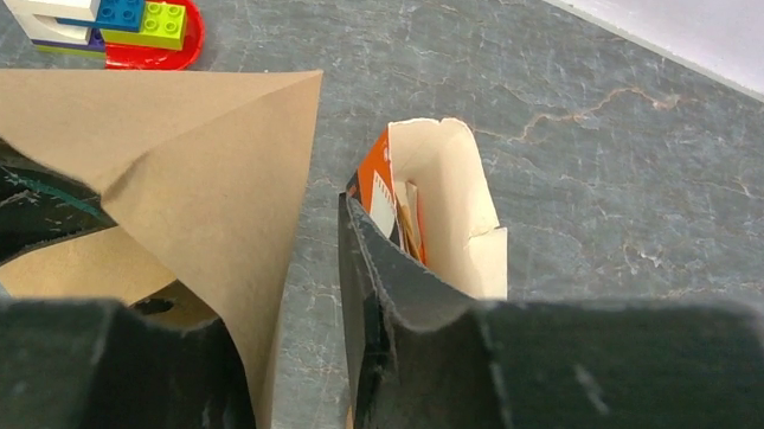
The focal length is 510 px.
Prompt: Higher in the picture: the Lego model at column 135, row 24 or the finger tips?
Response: In the picture, the Lego model at column 135, row 24 appears higher than the finger tips.

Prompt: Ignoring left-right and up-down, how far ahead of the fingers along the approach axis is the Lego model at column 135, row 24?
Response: That'd be 9.9 inches.

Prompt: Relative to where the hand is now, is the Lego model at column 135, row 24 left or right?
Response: From what I can see, left.

